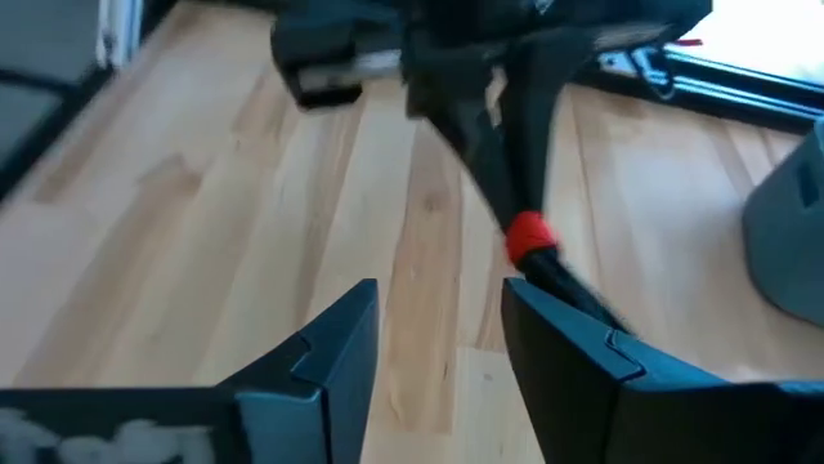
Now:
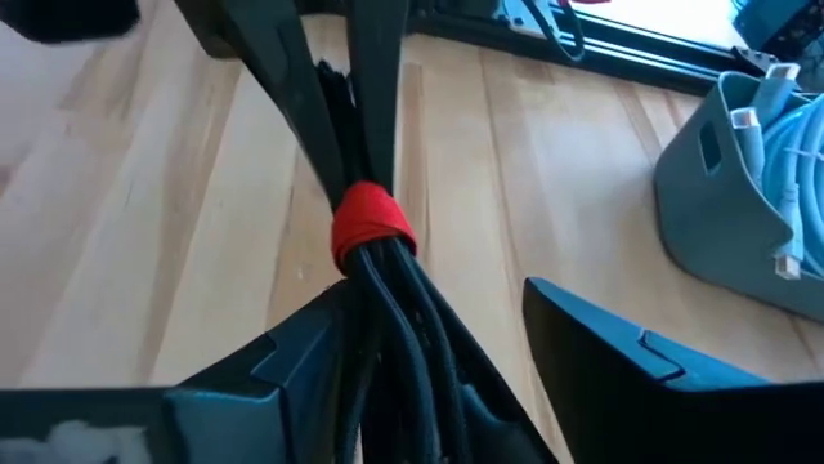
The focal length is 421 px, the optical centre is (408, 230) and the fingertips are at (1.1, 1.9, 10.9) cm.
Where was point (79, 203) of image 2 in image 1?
[246, 205]
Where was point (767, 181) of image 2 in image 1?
out of view
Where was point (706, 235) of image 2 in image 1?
[798, 270]
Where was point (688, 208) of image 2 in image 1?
[778, 244]
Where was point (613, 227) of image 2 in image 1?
[699, 256]
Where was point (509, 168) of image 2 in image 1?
[596, 193]
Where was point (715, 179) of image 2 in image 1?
[810, 217]
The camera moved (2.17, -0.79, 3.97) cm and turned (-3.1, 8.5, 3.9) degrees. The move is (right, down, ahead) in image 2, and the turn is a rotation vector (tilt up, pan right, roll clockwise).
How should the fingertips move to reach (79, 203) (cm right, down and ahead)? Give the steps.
Same point in image 1: (246, 205)
Lens distortion: small
Corrected for the turn = (246, 205) rotated by (3.1, -8.5, -3.9) degrees = (166, 194)
Shift in x = 166 - 79 = 87 px
Pixels from centre = 166 - 408 = -242 px
Depth = (focal length · move right - pixels from centre · move ahead) / shift = (421 · 2.17 - (-242) · 3.97) / 87 = (913.57 - (-960.74)) / 87 = 1874.31 / 87 = 21.5 cm
Right of the camera ≈ -17.1 cm
Down from the camera ≈ -1.4 cm
From the fingertips = (right, down, depth) - fingertips = (-17.1, -1.4, 21.5) - (1.1, 1.9, 10.9) = (-18.2, -3.3, 10.6) cm
Would closing now pinch that exact spot? no
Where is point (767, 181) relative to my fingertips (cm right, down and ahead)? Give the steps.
Same point in image 1: out of view, so can't triangulate
Depth ≈ 25.3 cm
Right of the camera ≈ 21.9 cm
Down from the camera ≈ -3.0 cm
From the fingertips = (right, down, depth) - fingertips = (21.9, -3.0, 25.3) - (1.1, 1.9, 10.9) = (20.8, -4.9, 14.4) cm
Would closing now pinch that exact spot? no
